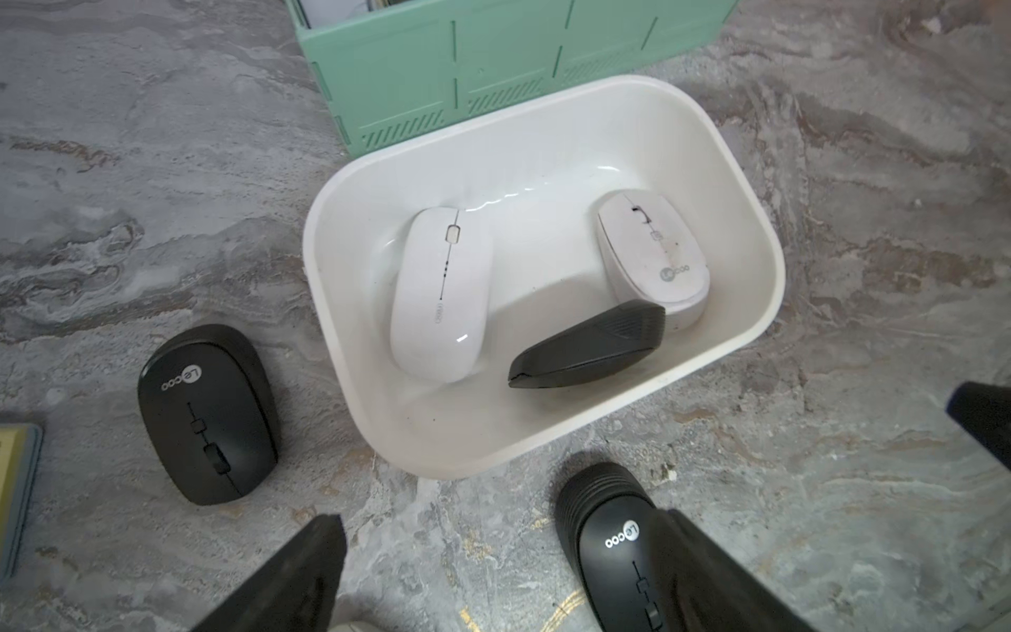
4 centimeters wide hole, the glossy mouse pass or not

no

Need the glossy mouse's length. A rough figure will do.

around 11 centimeters

